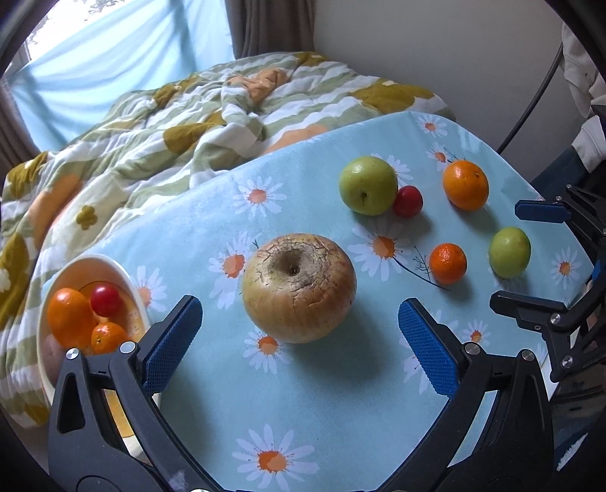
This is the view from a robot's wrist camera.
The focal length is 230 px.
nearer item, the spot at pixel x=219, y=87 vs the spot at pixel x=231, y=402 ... spot at pixel x=231, y=402
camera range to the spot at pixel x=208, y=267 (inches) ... 7.8
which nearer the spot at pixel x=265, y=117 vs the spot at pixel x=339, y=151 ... spot at pixel x=339, y=151
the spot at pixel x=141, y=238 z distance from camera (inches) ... 8.4
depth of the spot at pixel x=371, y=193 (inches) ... 7.7
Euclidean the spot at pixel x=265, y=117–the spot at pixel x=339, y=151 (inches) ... 18.9
